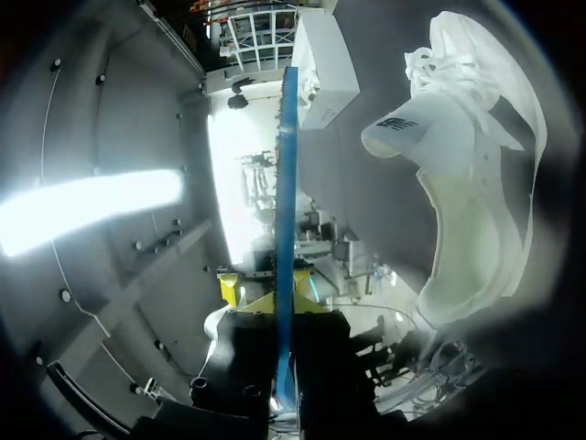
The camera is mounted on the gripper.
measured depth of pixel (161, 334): 7 feet
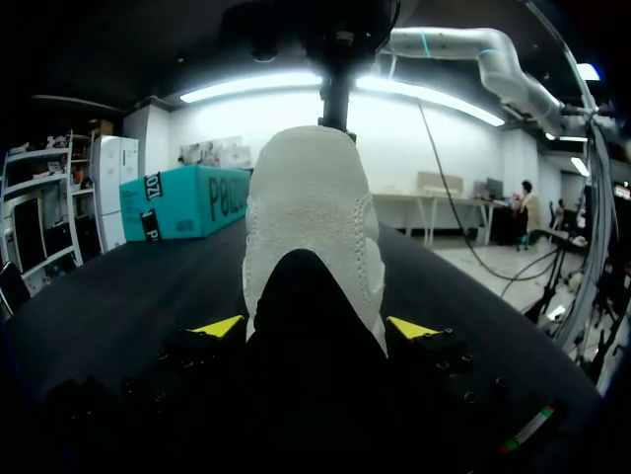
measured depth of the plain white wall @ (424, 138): 9 feet
